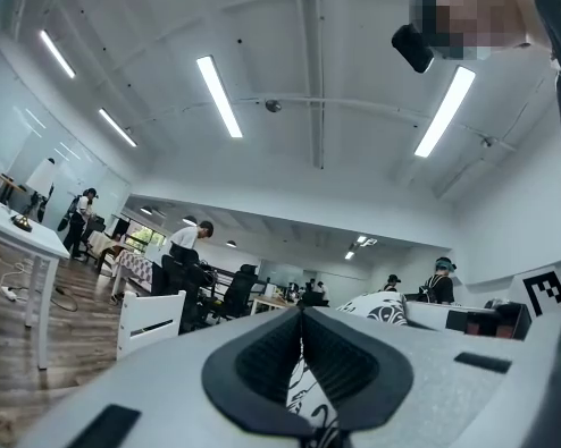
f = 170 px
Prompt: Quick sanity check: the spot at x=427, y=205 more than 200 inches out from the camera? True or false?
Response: false

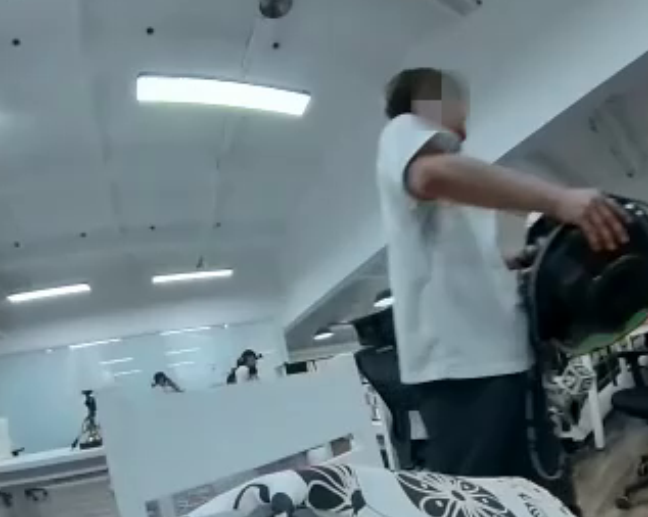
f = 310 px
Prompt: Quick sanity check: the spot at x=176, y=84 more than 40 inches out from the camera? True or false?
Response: true

